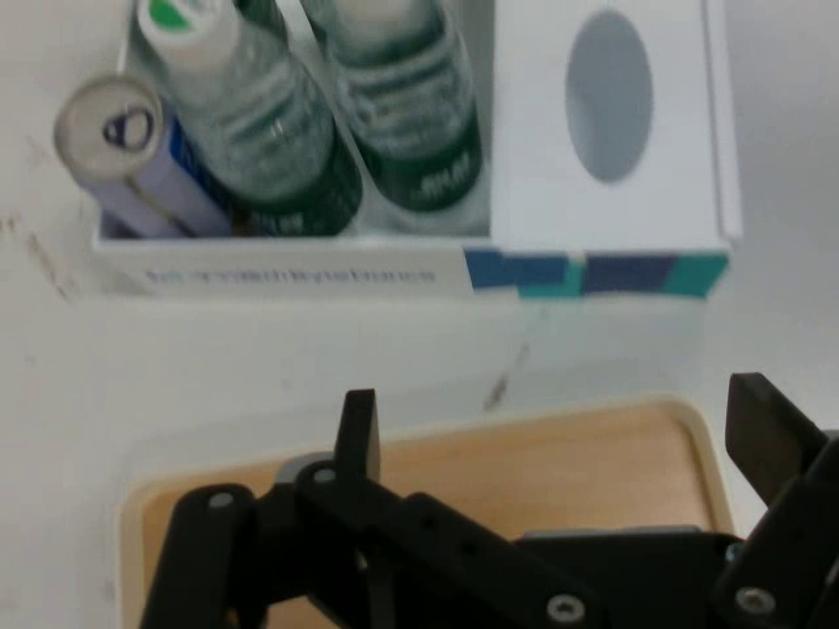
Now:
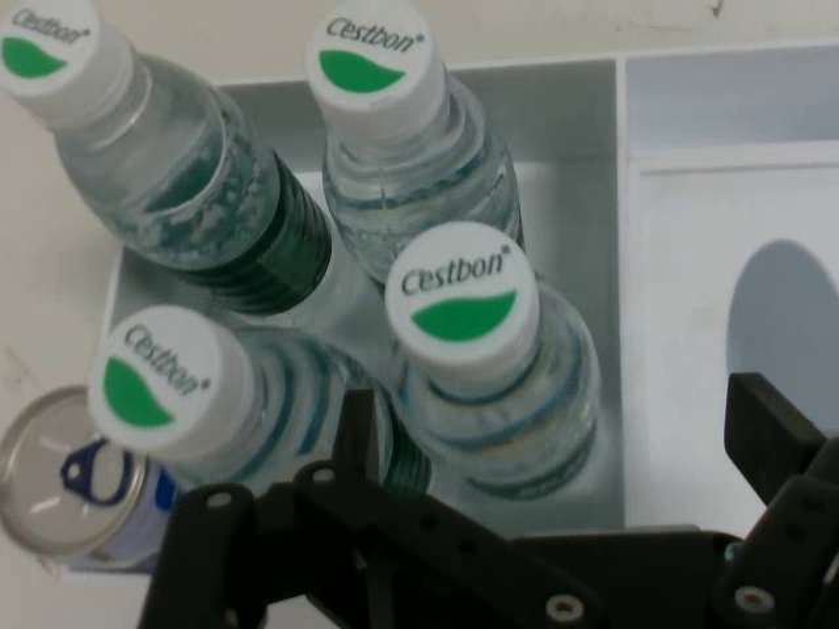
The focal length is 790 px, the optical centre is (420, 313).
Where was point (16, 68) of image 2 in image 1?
out of view
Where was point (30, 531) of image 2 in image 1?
[81, 168]
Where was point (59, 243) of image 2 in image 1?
[67, 57]
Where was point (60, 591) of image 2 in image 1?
[75, 311]
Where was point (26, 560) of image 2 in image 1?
[47, 291]
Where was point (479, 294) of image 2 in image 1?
out of view
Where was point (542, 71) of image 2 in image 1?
out of view
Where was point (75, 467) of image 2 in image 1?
[113, 129]
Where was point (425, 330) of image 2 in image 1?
out of view
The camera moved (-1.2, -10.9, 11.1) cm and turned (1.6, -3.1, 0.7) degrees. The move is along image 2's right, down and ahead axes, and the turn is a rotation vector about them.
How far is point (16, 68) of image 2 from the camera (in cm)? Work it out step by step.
Match in image 1: out of view, so can't triangulate
Estimated depth: about 20.1 cm
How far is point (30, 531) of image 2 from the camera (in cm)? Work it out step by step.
Match in image 1: (81, 168)
Lens distortion: small
Without the rotation = (81, 168) rotated by (-1.6, 3.1, -0.7) degrees = (130, 197)
Parallax in y = 197 - 531 = -334 px
Pixels from centre = 197 - 313 = -116 px
Depth = (focal length * move down - pixels from centre * move ahead) / parallax = (790 * (-10.9) - (-116) * 11.1) / (-334) = (-8611 - (-1287.6)) / (-334) = -7323.4 / (-334) = 21.9 cm
